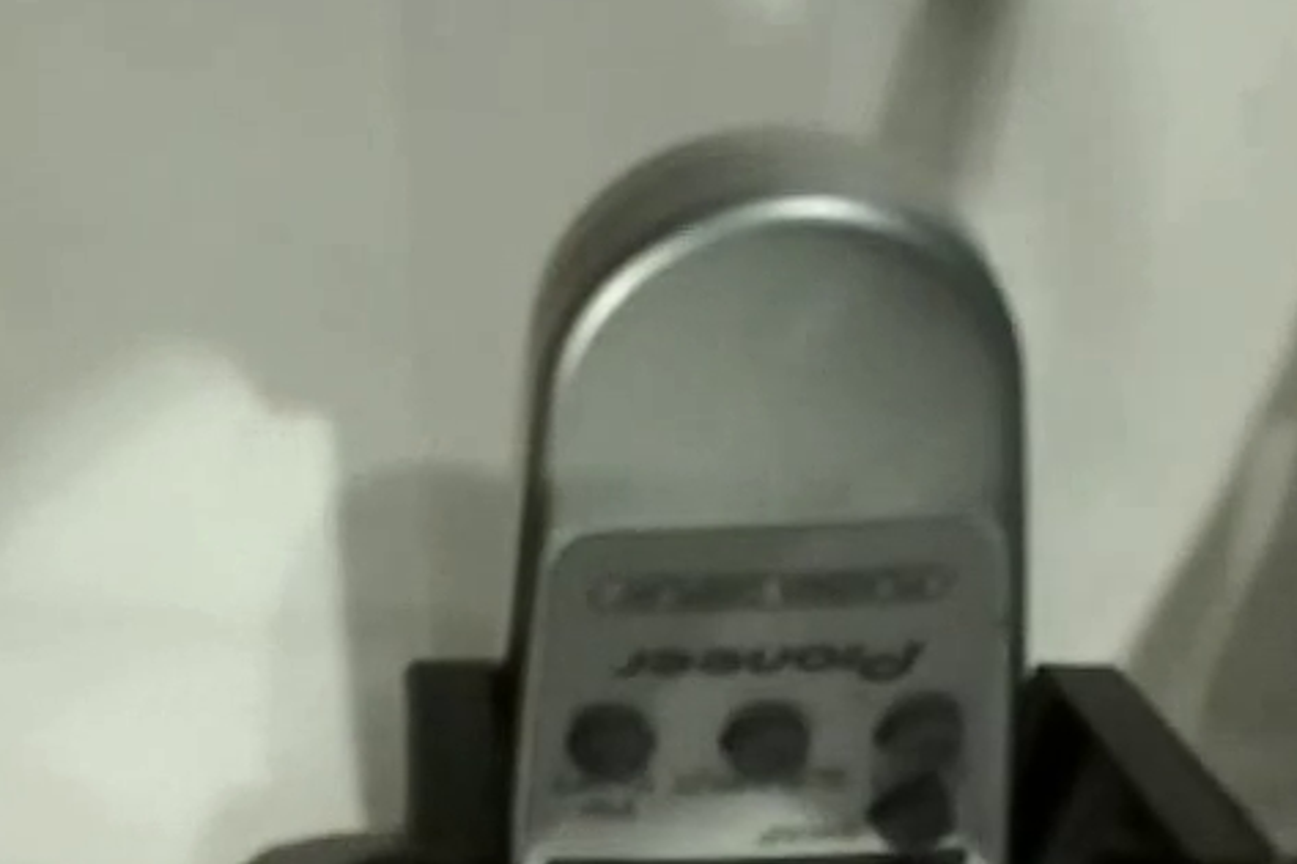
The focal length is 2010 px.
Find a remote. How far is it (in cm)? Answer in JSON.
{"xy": [774, 418], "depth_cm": 15.0}
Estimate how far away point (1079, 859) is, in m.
0.150
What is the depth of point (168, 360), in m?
0.240
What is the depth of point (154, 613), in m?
0.250
